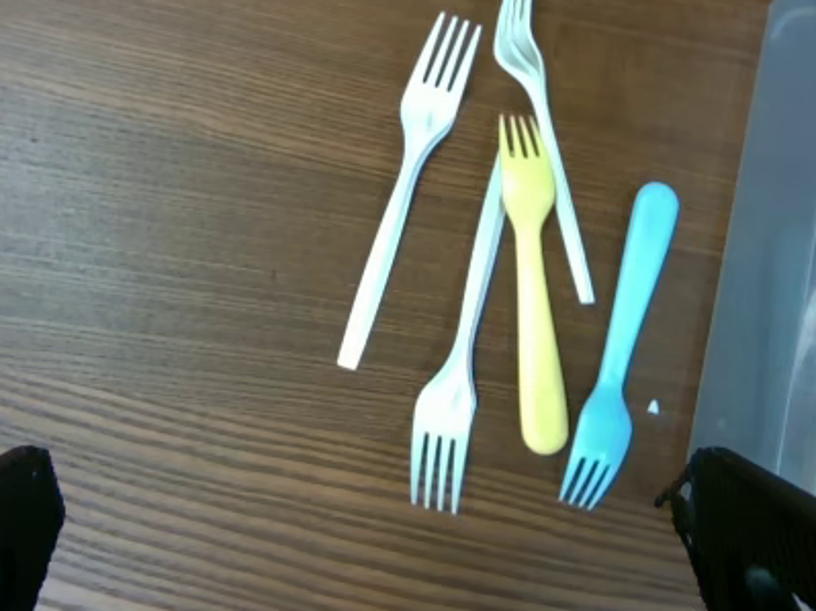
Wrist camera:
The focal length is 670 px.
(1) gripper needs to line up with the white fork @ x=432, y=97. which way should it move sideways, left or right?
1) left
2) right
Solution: 2)
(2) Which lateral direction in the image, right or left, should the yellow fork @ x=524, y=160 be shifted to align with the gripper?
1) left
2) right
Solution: 1)
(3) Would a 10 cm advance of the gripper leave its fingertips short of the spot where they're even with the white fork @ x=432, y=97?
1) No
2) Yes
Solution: 2)
